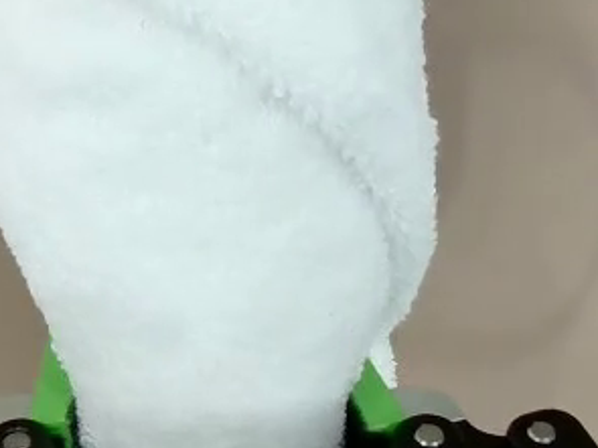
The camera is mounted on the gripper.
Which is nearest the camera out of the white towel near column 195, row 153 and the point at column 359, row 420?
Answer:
The white towel near column 195, row 153.
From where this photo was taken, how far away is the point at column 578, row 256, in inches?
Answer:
~8 inches.
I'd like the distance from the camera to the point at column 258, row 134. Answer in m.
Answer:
~0.09 metres.
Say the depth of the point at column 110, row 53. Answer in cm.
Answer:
~8 centimetres.
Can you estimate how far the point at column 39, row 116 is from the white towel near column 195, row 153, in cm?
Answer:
~2 centimetres.
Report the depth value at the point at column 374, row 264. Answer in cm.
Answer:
~10 centimetres.
